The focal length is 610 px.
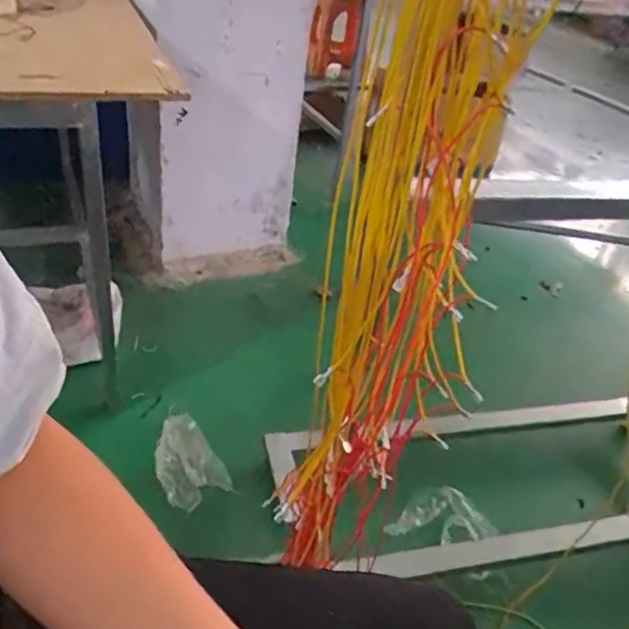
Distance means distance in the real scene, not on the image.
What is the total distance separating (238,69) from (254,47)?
0.08m

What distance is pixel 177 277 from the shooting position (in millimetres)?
1677

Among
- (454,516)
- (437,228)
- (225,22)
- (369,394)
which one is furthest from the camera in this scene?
(225,22)

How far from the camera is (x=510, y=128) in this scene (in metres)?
2.42

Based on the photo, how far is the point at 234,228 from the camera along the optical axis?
5.656 ft

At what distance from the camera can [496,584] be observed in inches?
40.63

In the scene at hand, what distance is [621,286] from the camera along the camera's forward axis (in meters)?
1.89

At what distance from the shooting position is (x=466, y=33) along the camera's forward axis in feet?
1.13

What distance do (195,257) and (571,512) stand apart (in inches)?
45.85

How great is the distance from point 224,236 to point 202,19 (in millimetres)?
566

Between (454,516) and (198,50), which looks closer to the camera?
(454,516)

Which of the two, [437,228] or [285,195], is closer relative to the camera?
[437,228]

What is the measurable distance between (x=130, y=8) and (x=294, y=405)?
94.4cm

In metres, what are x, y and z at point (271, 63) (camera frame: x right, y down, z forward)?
(-0.099, -0.581, 1.406)

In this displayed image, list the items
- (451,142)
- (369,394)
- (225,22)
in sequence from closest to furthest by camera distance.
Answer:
(451,142) < (369,394) < (225,22)

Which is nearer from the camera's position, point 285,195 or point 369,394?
point 369,394

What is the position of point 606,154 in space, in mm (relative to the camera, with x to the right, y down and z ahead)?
(1163, -636, 2419)

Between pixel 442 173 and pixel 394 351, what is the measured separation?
0.632 ft

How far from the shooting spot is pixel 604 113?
2.27m

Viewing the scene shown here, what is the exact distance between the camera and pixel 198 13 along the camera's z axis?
4.628ft

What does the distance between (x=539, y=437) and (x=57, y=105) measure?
1.13m

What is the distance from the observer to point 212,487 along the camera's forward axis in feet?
3.92

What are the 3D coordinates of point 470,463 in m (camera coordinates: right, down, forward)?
(0.348, 0.330, 1.351)
